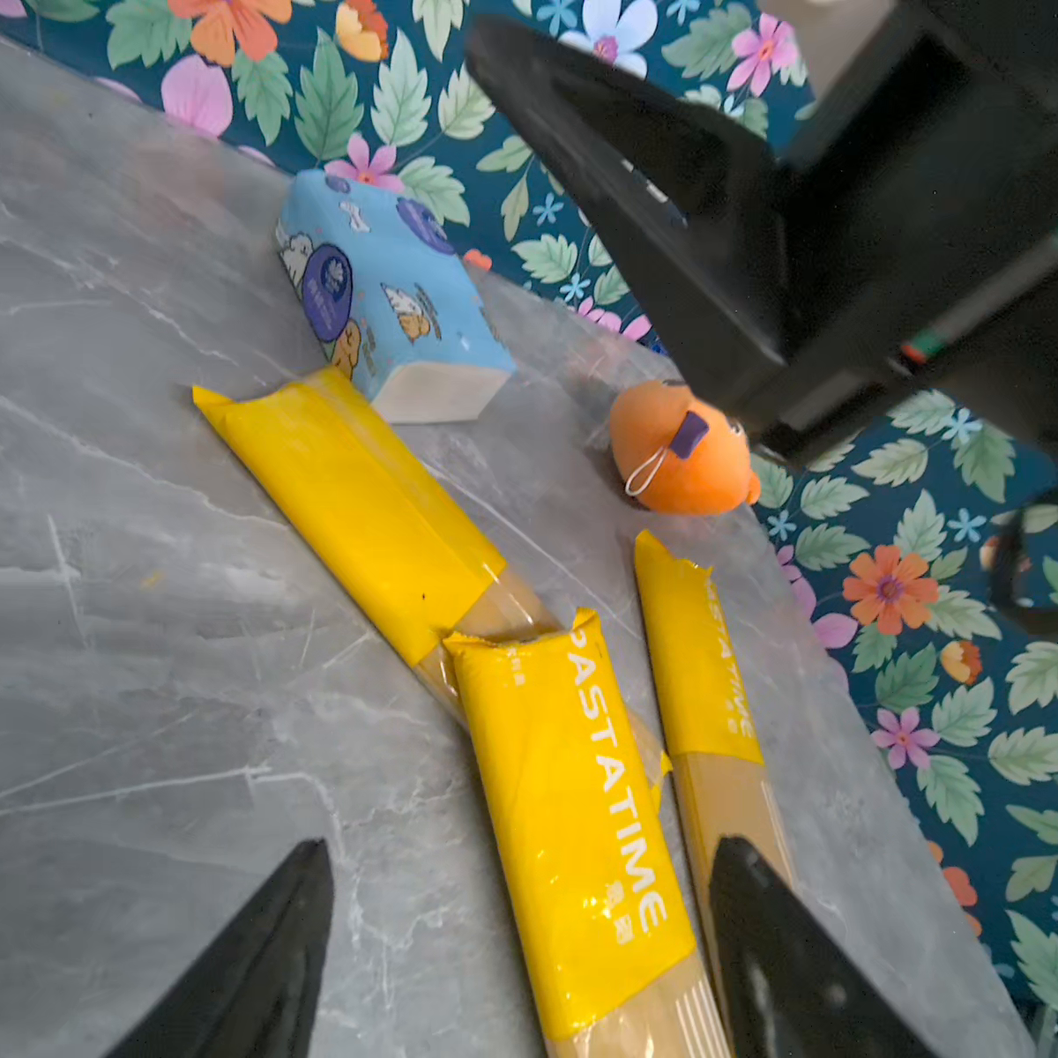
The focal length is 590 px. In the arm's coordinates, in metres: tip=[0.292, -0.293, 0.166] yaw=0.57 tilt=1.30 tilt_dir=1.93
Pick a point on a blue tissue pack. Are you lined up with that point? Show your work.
Blue tissue pack: at (389, 292)
Spot straight below the gripper: (213, 1009)
Offset right in the picture: about -0.030 m (measured in the arm's xy plane; from this camera angle, the point appears right of the landing spot)
Offset up in the picture: about 0.291 m
Picture right, in the arm's axes = (cos(yaw), sin(yaw)) = (cos(0.57), sin(0.57)) = (0.842, 0.540)
Picture up, in the arm's axes = (-sin(yaw), cos(yaw)) = (-0.540, 0.842)
Move = offset right * picture right + offset up * picture up = -0.030 * (0.842, 0.540) + 0.291 * (-0.540, 0.842) = (-0.182, 0.229) m
New position = tip + move = (0.292, -0.293) + (-0.182, 0.229) = (0.110, -0.064) m
Length of the move = sqrt((-0.182)^2 + 0.229^2) = 0.293 m
Lined up (within 0.02 m)? 0.293 >= 0.02, so no
